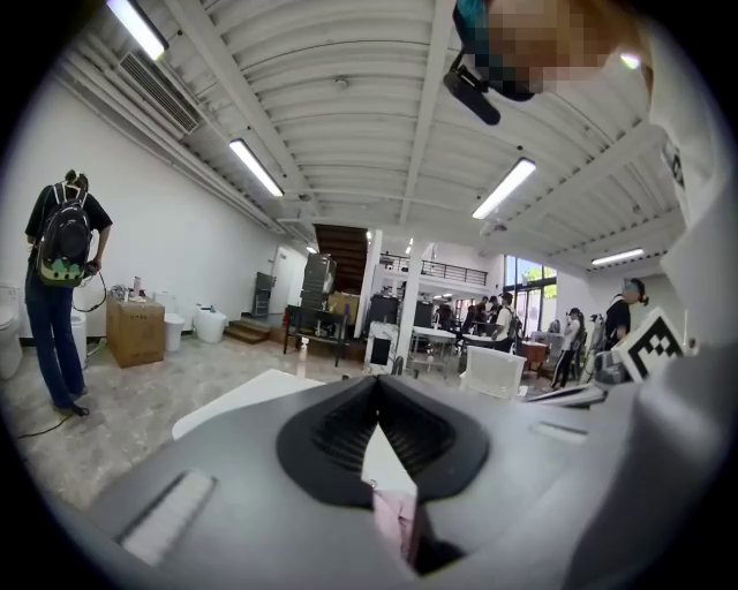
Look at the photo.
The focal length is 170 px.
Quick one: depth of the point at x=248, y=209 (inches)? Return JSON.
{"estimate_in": 104.4}

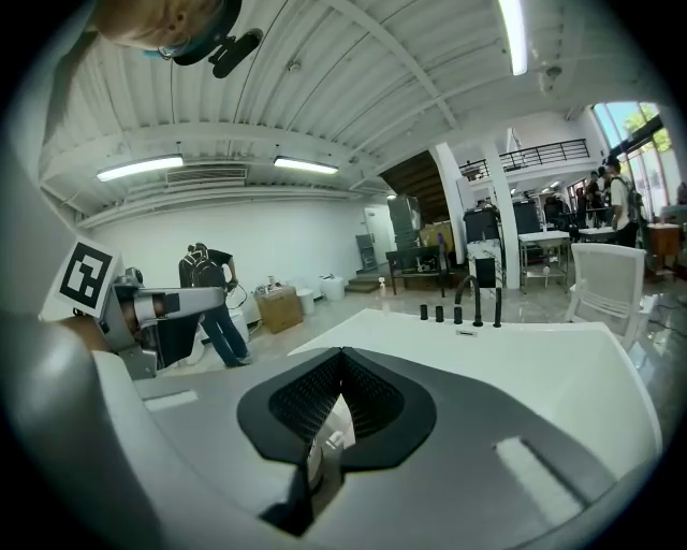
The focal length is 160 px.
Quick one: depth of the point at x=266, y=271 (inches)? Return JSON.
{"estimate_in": 119.6}

